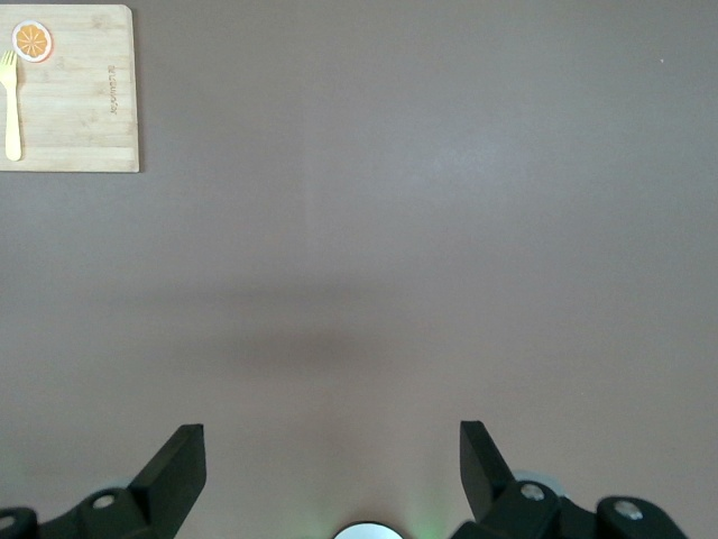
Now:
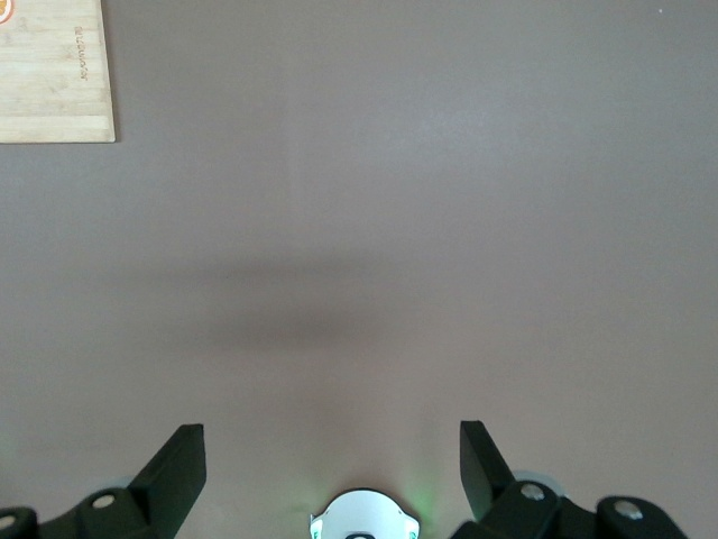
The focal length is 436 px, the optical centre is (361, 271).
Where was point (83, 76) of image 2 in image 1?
[113, 111]
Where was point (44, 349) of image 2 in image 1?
[57, 371]
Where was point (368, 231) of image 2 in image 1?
[380, 263]
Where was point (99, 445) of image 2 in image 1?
[105, 470]
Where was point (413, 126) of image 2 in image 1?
[425, 163]
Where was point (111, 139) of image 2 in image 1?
[135, 170]
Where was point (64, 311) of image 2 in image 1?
[79, 334]
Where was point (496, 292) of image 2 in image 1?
[504, 325]
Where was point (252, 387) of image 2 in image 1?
[261, 415]
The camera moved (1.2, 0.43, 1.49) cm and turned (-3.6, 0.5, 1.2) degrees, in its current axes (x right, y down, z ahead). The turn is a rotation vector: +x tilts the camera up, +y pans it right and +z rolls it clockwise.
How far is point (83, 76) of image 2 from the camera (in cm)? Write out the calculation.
Match in image 1: (113, 111)
Lens distortion: small
Corrected for the turn = (113, 111) rotated by (3.6, -0.5, -1.2) degrees = (98, 84)
Parallax in x = 98 - 83 = 15 px
Pixels from centre = 98 - 361 = -263 px
Depth = (focal length * move right - pixels from centre * move ahead) / parallax = (436 * 1.2 - (-263) * 1.49) / 15 = (523.2 - (-391.87)) / 15 = 915.07 / 15 = 61.0 cm
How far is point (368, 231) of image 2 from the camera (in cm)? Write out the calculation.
Match in image 1: (380, 263)
Lens distortion: small
Corrected for the turn = (380, 263) rotated by (3.6, -0.5, -1.2) degrees = (376, 235)
Parallax in x = 376 - 368 = 8 px, too small to triangulate
Depth: about 65.3 cm
